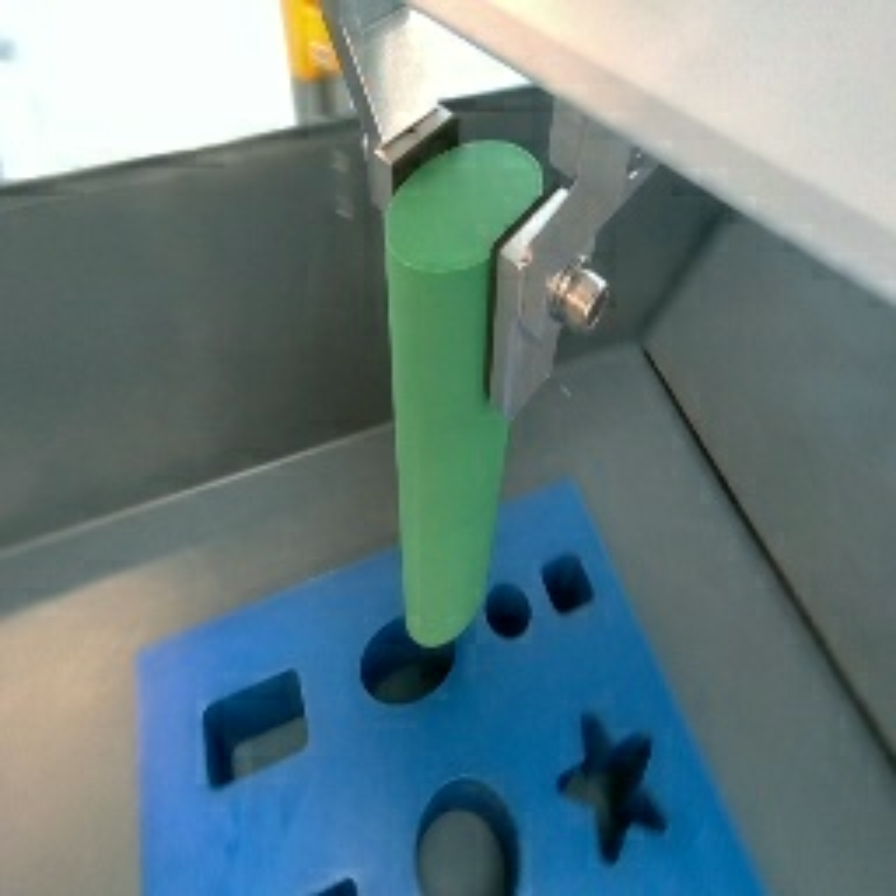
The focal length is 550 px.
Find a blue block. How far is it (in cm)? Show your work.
Location: (551, 719)
Edges: (141, 689), (666, 689)
Span in pixels = 666 - 141 = 525 px
Real span ≈ 23.6 cm
Depth = focal length × real span / span in pixels = 550 × 23.6 / 525 = 24.7 cm
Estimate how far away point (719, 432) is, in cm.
36.6
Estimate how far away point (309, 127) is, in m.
0.287
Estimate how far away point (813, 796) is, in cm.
27.6
